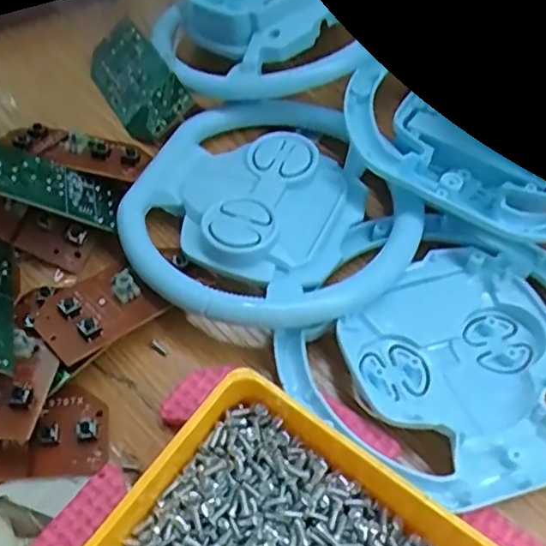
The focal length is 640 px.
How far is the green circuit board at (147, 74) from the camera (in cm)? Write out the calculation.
Opposite edges: (102, 39), (171, 130)
Actual size ≈ 4.7 cm
Size in pixels = √((171 − 102)² + (130 − 39)²) = 114 px
Distance = focal length × actual size ÷ size in pixels = 640 × 4.7 ÷ 114 = 26.4 cm
